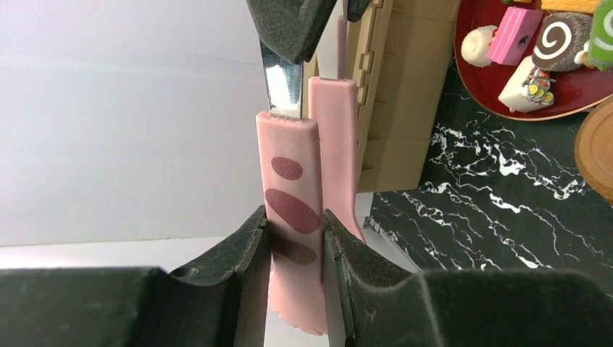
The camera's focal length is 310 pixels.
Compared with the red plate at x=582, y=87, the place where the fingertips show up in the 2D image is lower.
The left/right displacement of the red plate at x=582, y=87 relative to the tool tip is 31.4 centimeters right.
